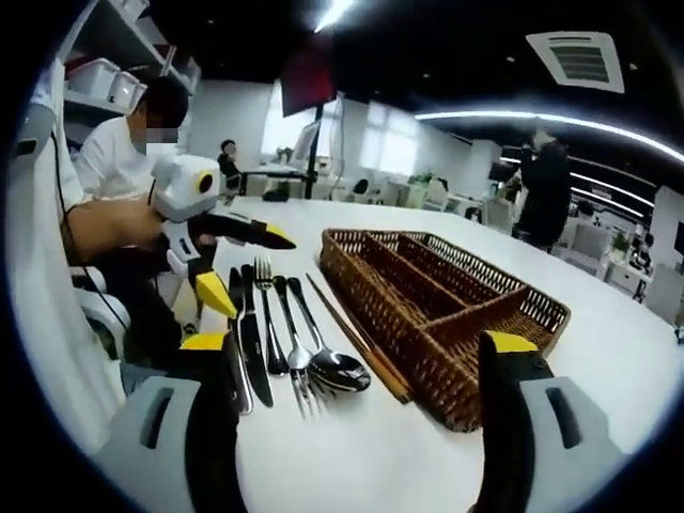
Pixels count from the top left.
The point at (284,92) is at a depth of 1.094 metres.
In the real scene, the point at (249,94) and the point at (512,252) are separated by 4.444 metres, point to point.
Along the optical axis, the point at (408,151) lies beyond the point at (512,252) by 3.963 metres.
